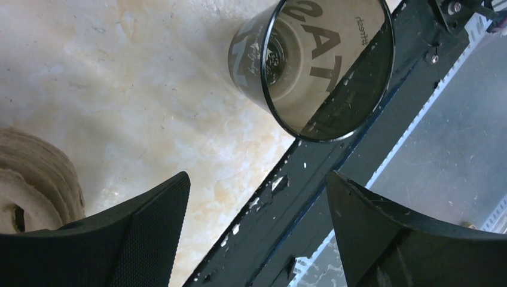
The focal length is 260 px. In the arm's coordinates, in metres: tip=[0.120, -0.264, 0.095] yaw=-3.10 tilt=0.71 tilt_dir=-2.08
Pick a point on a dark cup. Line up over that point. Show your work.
Dark cup: pixel (312, 49)
Going straight down, the gripper lands at: (217, 141)
Error right in the image ≈ 0.072 m
Error up in the image ≈ 0.075 m
Image right, in the arm's axes = (cos(yaw), sin(yaw)) = (cos(-3.10), sin(-3.10)) = (-0.999, -0.042)
Image up, in the arm's axes = (-sin(yaw), cos(yaw)) = (0.042, -0.999)
Move = error right × image right + error up × image up = 0.072 × (-0.999, -0.042) + 0.075 × (0.042, -0.999) = (-0.069, -0.078) m
New position = tip + move = (0.120, -0.264) + (-0.069, -0.078) = (0.051, -0.342) m
Distance to move = √((-0.069)² + (-0.078)²) = 0.104 m
Lined up before the move (within 0.02 m)? 0.104 ≥ 0.02, so no
